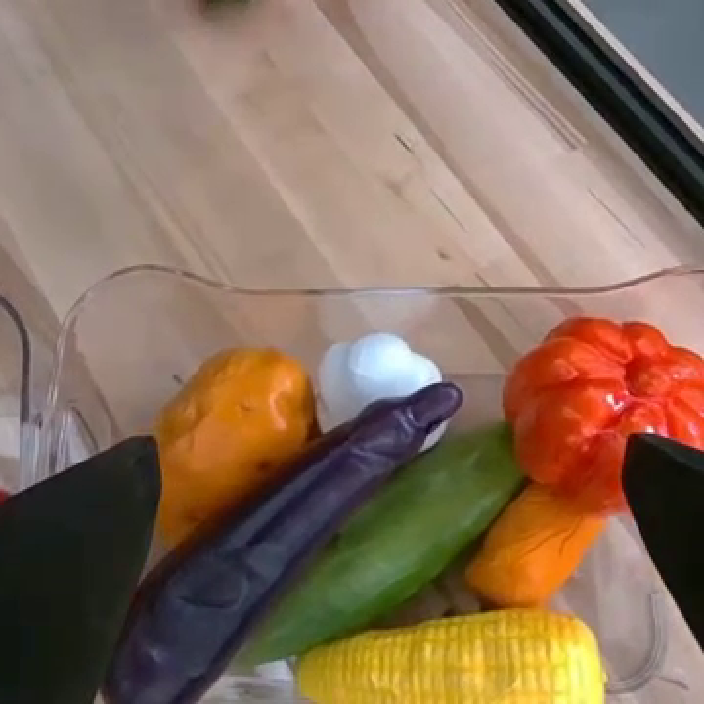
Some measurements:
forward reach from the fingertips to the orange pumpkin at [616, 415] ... 108 millimeters
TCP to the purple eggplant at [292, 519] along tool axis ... 93 millimeters
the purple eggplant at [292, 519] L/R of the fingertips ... left
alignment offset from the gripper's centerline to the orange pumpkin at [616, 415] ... 86 millimeters right and 43 millimeters down
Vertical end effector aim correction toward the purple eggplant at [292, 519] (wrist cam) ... down
